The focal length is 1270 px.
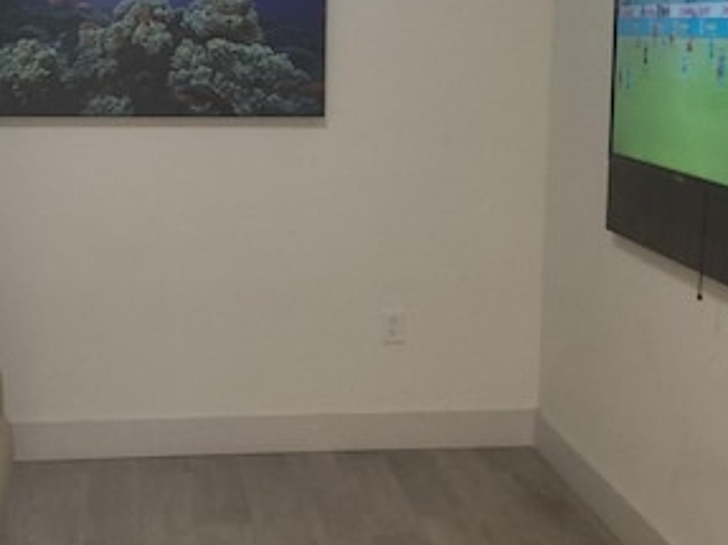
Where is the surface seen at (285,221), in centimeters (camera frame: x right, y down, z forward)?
(-27, -18, 441)

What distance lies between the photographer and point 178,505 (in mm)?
4021

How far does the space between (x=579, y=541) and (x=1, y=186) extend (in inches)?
85.6

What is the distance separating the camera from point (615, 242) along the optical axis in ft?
12.8

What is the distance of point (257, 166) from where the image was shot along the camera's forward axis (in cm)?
435

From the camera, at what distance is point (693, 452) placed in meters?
3.39

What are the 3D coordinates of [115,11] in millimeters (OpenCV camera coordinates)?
(-813, -855, 4104)

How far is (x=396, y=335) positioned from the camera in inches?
180

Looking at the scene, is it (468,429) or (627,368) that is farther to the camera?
(468,429)

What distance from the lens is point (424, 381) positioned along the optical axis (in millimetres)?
4627

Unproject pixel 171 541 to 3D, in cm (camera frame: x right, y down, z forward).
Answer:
(-57, 80, 376)

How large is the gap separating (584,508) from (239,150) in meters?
1.63

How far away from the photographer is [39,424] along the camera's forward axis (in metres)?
4.36

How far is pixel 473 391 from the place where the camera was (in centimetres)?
466

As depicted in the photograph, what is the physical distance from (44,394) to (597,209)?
6.44 feet

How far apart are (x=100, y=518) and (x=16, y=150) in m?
1.25

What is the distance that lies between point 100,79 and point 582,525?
210cm

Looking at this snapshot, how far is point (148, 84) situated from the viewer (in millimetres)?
4185

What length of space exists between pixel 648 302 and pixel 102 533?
1.74m
